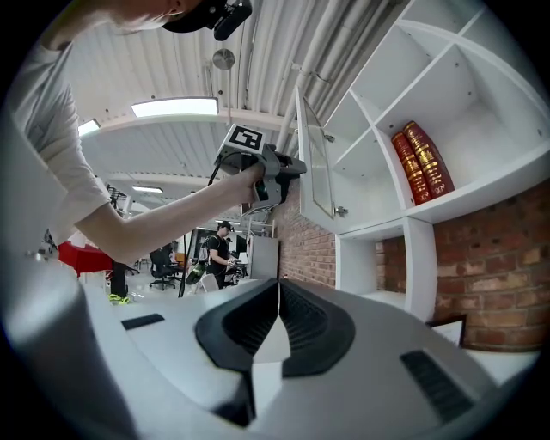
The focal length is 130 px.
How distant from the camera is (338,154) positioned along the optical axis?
62.7cm

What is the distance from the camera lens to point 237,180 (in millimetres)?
221

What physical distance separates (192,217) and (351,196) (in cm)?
61.8

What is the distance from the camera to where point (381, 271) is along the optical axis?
53.0 cm

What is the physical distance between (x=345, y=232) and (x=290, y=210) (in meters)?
1.836

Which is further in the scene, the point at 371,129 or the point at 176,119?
the point at 176,119

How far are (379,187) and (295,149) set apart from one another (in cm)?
137.6

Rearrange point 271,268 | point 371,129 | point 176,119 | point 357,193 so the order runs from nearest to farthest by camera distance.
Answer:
point 371,129, point 357,193, point 176,119, point 271,268

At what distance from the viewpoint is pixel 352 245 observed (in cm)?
49.1

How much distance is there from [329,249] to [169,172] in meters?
4.086

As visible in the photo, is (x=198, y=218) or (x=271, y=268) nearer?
(x=198, y=218)

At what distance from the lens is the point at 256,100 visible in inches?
51.21

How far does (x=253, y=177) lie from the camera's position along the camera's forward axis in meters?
0.228

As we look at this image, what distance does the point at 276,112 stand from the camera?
4.788 feet

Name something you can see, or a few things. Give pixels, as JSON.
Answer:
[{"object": "door", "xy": [314, 164]}]

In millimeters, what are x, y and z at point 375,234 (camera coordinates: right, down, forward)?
(327, 56, 380)

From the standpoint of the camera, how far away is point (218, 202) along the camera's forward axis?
20.8 cm

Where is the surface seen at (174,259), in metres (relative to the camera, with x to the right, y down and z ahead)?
(-3.257, 1.308, 3.367)
